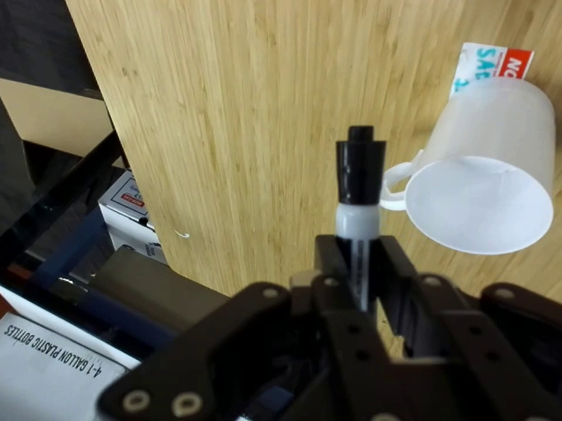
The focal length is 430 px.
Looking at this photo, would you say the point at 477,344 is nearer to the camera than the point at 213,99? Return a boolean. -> true
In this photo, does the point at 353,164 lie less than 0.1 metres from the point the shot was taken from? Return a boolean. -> false
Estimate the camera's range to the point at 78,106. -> 1.175 metres
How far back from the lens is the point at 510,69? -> 0.248 metres
